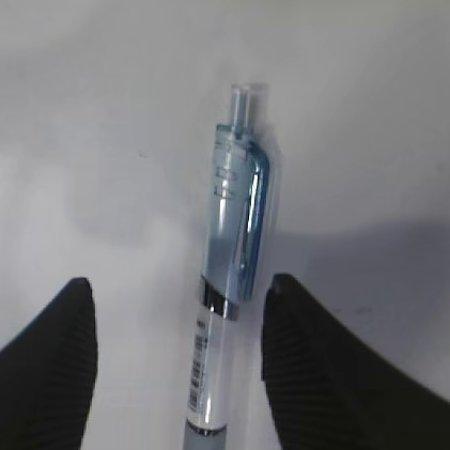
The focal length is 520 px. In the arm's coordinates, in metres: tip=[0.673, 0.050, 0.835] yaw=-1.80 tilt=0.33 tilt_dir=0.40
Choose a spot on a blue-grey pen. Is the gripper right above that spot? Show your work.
Blue-grey pen: at (239, 171)
Where the gripper would land: (196, 249)
Error right in the picture ≈ 0.013 m
Error up in the picture ≈ 0.025 m
Picture right, in the arm's axes = (cos(yaw), sin(yaw)) = (cos(-1.80), sin(-1.80)) = (-0.227, -0.974)
Picture up, in the arm's axes = (-sin(yaw), cos(yaw)) = (0.974, -0.227)
Move = error right × picture right + error up × picture up = 0.013 × (-0.227, -0.974) + 0.025 × (0.974, -0.227) = (0.021, -0.018) m
Target = tip + move = (0.673, 0.050) + (0.021, -0.018) = (0.694, 0.032) m
Distance to move = √(0.021² + (-0.018)²) = 0.028 m
Lined up (within 0.02 m)? 0.028 ≥ 0.02, so no
